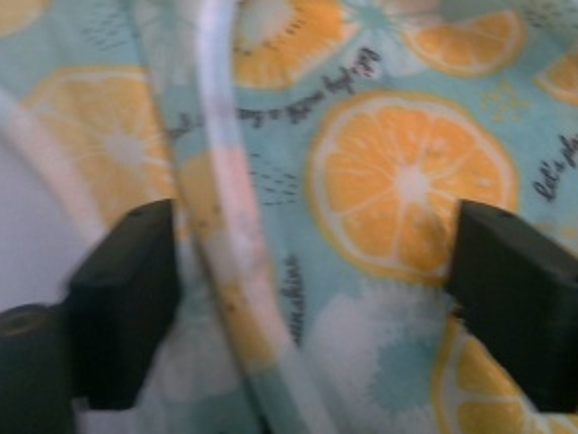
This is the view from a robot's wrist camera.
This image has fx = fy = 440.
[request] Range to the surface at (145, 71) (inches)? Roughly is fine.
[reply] about 5 inches
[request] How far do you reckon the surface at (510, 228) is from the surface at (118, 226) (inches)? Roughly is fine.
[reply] about 3 inches
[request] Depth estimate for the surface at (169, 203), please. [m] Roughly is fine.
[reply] about 0.09 metres
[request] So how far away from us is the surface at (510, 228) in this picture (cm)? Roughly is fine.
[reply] about 8 centimetres
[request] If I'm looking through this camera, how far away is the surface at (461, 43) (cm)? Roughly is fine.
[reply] about 12 centimetres
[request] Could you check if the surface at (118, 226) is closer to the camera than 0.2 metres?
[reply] yep
